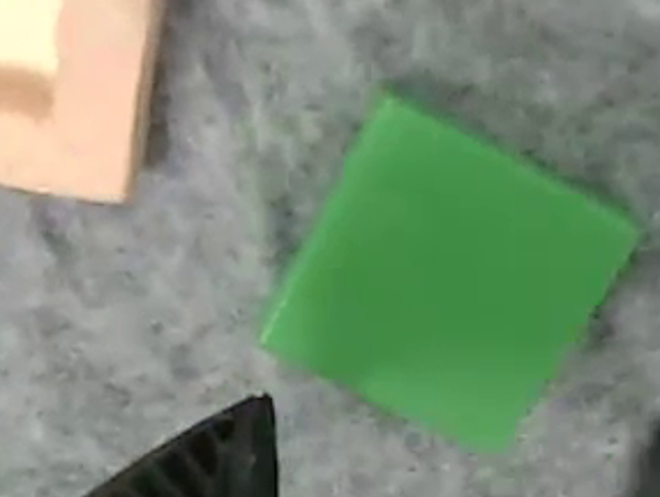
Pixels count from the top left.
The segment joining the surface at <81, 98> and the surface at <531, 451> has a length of 77mm.
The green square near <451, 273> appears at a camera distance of 126mm.
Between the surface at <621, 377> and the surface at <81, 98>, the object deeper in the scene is the surface at <621, 377>.
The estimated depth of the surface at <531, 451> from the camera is 145mm.
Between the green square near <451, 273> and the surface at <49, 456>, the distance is 65mm.
